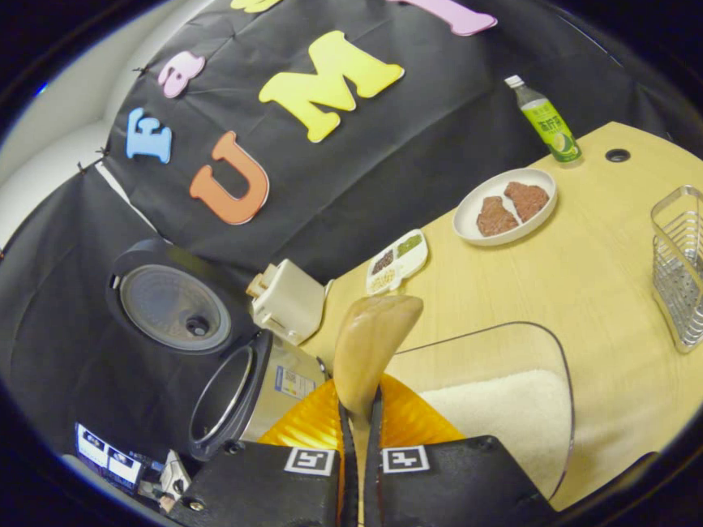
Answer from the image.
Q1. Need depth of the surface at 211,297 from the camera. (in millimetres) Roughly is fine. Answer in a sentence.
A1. The camera sees the surface at 211,297 at a depth of 319 mm.

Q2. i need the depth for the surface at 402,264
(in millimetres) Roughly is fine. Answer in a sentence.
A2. The distance from the camera to the surface at 402,264 is 522 mm.

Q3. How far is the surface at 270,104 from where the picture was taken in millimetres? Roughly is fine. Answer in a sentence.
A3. The z-distance from the camera to the surface at 270,104 is 618 mm.

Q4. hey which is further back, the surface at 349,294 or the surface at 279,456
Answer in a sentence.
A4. Between the surface at 349,294 and the surface at 279,456, the more distant from the lens is the surface at 349,294.

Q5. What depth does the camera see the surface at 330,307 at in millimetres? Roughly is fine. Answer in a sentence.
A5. The estimated depth of the surface at 330,307 from the camera is 645 mm.

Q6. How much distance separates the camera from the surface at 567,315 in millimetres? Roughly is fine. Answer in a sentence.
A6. The surface at 567,315 lies at roughly 195 mm from the camera.

